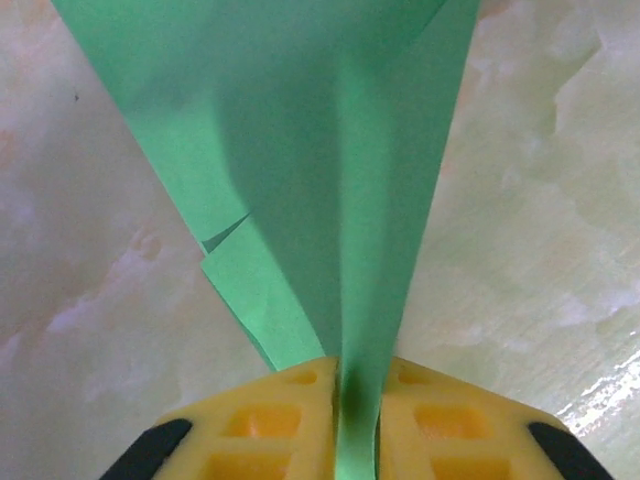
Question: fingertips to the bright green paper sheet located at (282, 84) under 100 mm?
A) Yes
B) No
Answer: A

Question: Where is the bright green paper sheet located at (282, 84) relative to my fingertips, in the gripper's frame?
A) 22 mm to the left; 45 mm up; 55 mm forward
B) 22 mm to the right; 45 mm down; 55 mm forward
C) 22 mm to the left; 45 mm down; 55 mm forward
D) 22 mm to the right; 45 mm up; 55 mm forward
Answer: A

